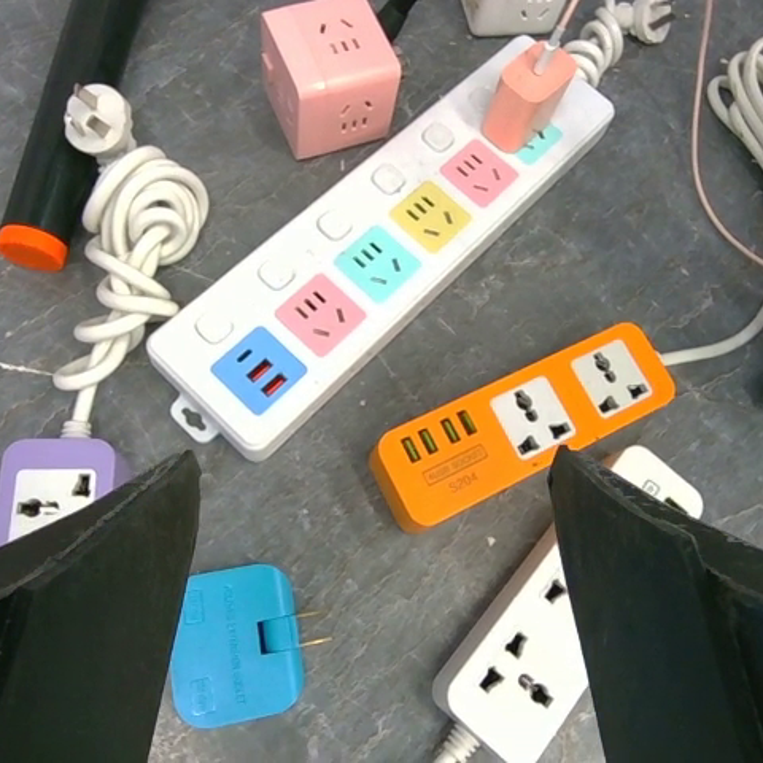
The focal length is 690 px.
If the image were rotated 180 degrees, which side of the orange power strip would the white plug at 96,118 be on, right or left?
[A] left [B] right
B

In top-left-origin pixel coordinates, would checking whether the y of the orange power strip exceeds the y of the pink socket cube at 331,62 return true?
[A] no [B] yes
B

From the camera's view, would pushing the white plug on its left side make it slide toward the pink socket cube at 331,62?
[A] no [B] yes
B

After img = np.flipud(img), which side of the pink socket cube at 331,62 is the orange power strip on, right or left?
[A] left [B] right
B

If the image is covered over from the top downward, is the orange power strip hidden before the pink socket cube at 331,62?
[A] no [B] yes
A

